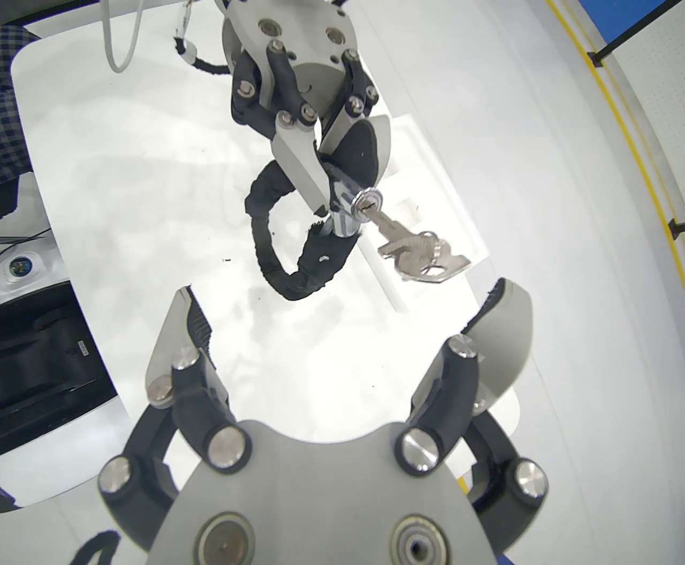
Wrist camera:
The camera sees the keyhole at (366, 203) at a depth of 13 cm.
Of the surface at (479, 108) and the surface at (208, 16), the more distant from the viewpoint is the surface at (479, 108).
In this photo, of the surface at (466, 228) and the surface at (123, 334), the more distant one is the surface at (466, 228).
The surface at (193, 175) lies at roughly 40 cm from the camera.
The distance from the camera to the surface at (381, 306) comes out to 45 cm.
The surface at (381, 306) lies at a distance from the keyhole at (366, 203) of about 35 cm.
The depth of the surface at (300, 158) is 13 cm.
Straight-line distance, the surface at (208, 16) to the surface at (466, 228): 62 cm.
